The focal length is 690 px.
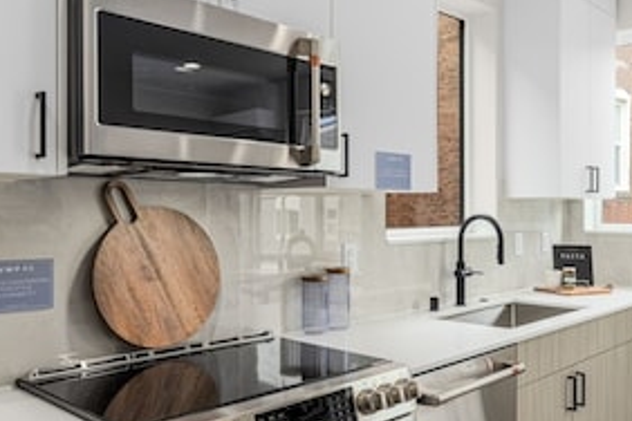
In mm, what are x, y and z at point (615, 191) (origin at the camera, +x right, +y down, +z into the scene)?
(1701, -108, 3742)

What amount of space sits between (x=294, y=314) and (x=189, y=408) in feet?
3.04

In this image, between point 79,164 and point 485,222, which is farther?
point 485,222

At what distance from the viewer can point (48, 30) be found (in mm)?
1493

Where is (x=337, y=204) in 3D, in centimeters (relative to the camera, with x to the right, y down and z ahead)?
(9, -2, 255)

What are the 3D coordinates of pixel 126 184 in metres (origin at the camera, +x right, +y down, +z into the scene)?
(-0.50, -0.07, 1.96)

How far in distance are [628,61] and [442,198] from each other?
1.56 m

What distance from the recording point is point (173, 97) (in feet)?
5.32

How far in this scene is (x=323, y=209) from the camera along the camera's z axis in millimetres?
2493

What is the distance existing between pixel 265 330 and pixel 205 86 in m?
0.91

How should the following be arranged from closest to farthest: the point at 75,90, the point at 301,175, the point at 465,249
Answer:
1. the point at 75,90
2. the point at 301,175
3. the point at 465,249

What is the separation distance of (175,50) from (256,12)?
32cm

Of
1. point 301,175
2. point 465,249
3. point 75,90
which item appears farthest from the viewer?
point 465,249

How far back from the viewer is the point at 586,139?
3.45 m

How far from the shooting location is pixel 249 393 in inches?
61.7

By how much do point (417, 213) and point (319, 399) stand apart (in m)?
1.63

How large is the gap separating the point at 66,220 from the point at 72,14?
1.86 ft

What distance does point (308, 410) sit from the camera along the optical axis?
1555 mm

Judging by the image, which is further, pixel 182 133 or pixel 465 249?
pixel 465 249

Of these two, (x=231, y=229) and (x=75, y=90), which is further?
(x=231, y=229)

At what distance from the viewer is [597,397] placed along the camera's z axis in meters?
2.81

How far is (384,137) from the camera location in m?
2.19

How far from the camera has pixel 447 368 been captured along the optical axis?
80.3 inches
